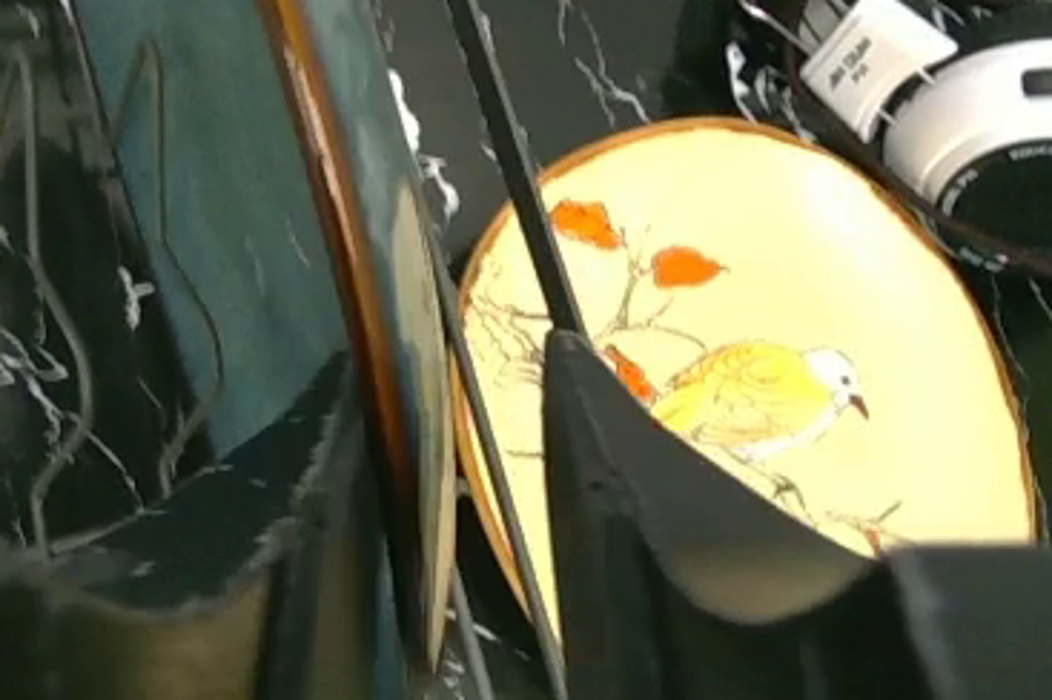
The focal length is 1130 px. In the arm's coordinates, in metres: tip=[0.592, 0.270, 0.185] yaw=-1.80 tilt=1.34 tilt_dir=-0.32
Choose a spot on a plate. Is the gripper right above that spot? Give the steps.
Plate: pixel (769, 302)
Going straight down, the gripper lands at: (257, 558)
Gap right in the image ≈ 0.161 m
Gap up in the image ≈ 0.088 m
Image right, in the arm's axes = (cos(yaw), sin(yaw)) = (cos(-1.80), sin(-1.80)) = (-0.227, -0.974)
Image up, in the arm's axes = (-sin(yaw), cos(yaw)) = (0.974, -0.227)
Move = gap right * image right + gap up * image up = 0.161 * (-0.227, -0.974) + 0.088 * (0.974, -0.227) = (0.049, -0.177) m
Goal = tip + move = (0.592, 0.270) + (0.049, -0.177) = (0.641, 0.093) m
Length of the move = sqrt(0.049^2 + (-0.177)^2) = 0.184 m
Lined up (within 0.02 m)? 0.184 >= 0.02, so no
